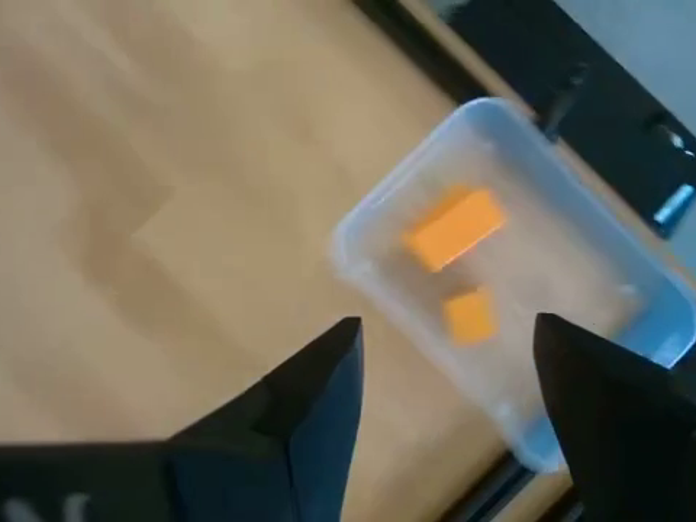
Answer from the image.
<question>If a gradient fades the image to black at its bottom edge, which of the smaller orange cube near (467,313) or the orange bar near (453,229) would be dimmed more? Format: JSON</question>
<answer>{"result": "the smaller orange cube"}</answer>
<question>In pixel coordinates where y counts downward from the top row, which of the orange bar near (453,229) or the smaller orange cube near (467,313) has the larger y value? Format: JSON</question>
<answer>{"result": "the smaller orange cube"}</answer>
